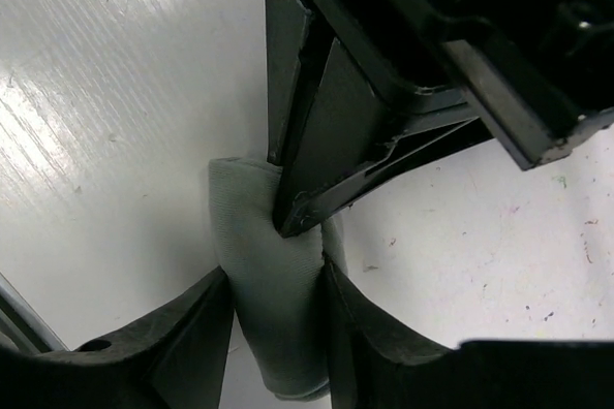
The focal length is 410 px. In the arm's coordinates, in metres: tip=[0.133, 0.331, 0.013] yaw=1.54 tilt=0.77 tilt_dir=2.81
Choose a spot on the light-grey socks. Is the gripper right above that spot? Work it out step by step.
Light-grey socks: pixel (269, 275)
Spot straight below the gripper: (277, 272)
Error right in the image ≈ -0.006 m
Error up in the image ≈ 0.003 m
Image right, in the arm's axes = (cos(yaw), sin(yaw)) = (cos(1.54), sin(1.54)) = (0.031, 1.000)
Image up, in the arm's axes = (-sin(yaw), cos(yaw)) = (-1.000, 0.031)
Move = error right × image right + error up × image up = -0.006 × (0.031, 1.000) + 0.003 × (-1.000, 0.031) = (-0.003, -0.006) m
Goal = tip + move = (0.133, 0.331) + (-0.003, -0.006) = (0.130, 0.325) m
Length of the move = √((-0.003)² + (-0.006)²) = 0.007 m
Lined up (within 0.02 m)? 0.007 < 0.02, so yes
